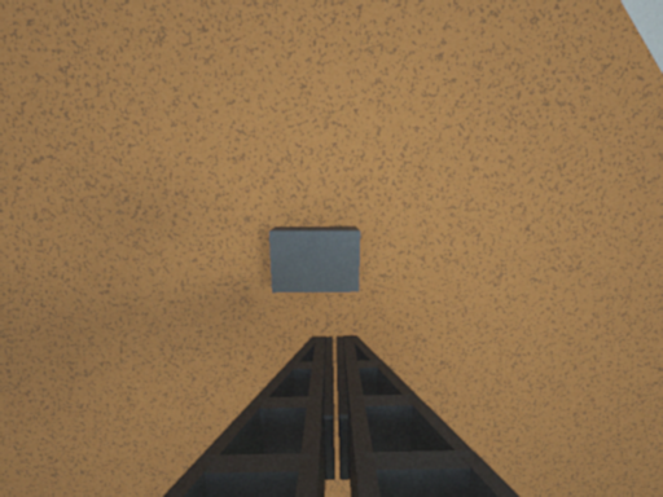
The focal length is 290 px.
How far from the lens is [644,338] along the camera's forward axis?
9.10 inches

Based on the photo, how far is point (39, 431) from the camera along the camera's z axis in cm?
23.1

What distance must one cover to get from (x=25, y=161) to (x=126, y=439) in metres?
0.218

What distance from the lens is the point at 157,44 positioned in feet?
0.582

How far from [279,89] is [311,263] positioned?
112 mm

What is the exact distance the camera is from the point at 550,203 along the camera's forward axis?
0.206 meters

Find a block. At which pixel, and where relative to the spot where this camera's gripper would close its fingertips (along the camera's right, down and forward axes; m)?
(315, 259), offset (-0.011, -0.030, 0.087)

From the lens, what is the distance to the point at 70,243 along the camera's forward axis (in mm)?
201

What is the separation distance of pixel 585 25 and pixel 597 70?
2.8cm

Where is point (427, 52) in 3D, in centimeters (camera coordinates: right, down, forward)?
(6.1, -12.3, 18.3)

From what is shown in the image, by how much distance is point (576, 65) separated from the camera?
0.187 meters

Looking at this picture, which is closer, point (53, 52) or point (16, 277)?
point (53, 52)

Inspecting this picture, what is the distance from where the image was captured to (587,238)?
0.212 metres

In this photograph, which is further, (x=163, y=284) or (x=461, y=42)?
(x=163, y=284)

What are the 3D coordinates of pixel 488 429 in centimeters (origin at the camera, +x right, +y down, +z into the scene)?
(13.2, 15.1, 24.5)

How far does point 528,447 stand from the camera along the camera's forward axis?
9.83 inches

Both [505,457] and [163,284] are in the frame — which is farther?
[505,457]

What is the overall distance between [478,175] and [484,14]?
0.096m
